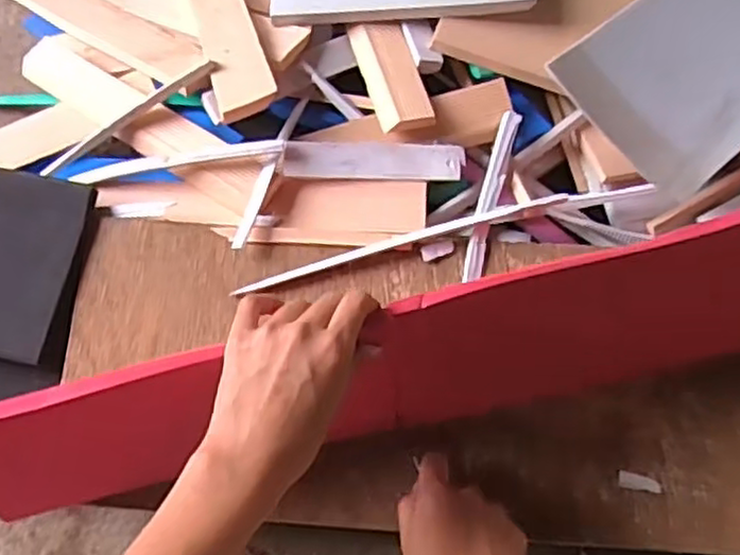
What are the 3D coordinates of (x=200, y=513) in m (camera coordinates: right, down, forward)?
(-0.078, 0.107, 0.337)

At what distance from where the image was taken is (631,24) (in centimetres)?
64.7

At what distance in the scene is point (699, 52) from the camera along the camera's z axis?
2.154ft

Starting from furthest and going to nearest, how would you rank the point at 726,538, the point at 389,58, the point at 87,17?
the point at 87,17
the point at 389,58
the point at 726,538

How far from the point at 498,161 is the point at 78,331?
36.7 centimetres

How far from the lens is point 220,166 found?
61.4 cm

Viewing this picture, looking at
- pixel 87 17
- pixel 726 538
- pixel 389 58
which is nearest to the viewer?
pixel 726 538

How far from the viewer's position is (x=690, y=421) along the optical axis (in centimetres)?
57.5

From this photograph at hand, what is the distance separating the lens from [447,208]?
0.63m

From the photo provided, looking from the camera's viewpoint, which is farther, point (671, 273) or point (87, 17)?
point (87, 17)

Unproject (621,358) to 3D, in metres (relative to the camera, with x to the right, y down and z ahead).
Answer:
(0.186, 0.059, 0.575)

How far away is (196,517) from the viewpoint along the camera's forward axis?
0.34m

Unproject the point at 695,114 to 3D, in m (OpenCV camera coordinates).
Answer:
(0.268, -0.136, 0.636)

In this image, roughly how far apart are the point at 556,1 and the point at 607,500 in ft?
1.37

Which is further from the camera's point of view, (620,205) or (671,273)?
(620,205)

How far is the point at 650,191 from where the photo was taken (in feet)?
1.99

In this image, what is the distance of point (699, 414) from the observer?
578 millimetres

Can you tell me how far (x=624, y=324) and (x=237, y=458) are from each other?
332 mm

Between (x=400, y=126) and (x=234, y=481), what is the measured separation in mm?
351

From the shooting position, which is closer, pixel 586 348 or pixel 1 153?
pixel 586 348

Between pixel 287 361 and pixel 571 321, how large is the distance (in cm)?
26.2

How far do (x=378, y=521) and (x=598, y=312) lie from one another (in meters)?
0.22

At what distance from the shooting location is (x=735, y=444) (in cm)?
57.0
